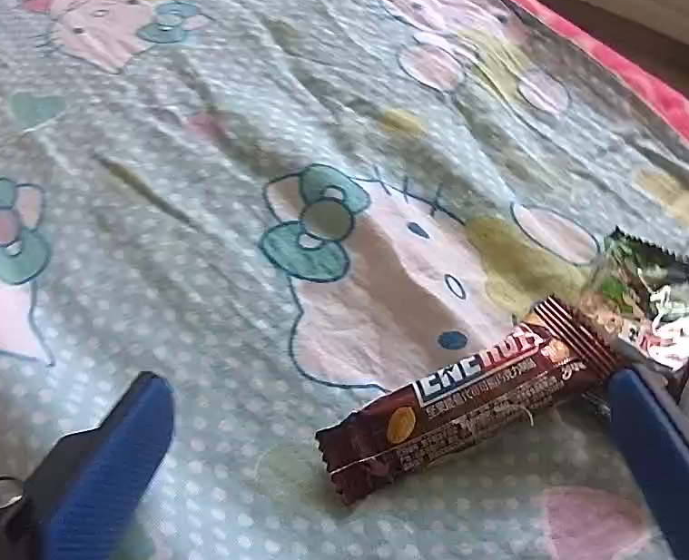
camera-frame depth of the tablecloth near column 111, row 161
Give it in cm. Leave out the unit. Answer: 19
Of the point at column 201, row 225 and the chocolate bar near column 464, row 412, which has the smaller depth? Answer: chocolate bar near column 464, row 412
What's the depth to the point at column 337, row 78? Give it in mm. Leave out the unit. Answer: 225
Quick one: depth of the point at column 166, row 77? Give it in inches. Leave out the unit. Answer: 9
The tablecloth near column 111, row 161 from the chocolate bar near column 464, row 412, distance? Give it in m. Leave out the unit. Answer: 0.15
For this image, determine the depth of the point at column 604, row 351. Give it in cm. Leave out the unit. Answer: 15
